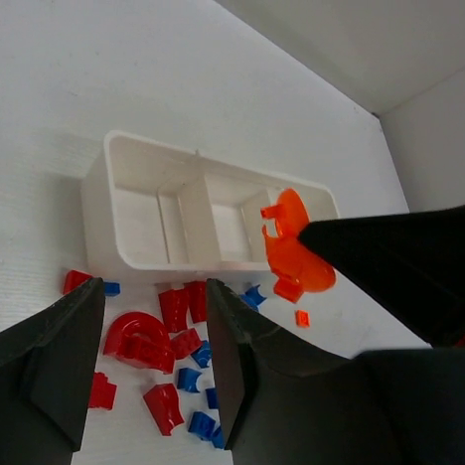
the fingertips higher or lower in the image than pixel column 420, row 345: higher
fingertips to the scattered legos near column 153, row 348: 5.4 inches
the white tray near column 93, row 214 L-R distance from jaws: 2.0 inches to the left
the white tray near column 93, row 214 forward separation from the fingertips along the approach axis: 4.2 inches
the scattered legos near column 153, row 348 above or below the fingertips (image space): below
